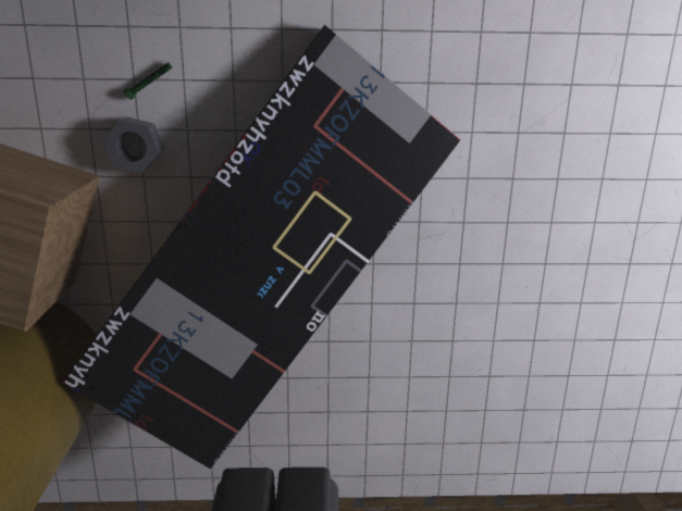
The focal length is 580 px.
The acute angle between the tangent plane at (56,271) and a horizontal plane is 90 deg.
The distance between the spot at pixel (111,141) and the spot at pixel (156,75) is 4.3cm.
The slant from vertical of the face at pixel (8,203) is 90 deg.
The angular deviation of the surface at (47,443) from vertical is 0 deg.
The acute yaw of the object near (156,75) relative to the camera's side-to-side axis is 32 deg.
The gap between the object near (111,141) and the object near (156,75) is 1.0cm.
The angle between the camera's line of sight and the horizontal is 70 deg.
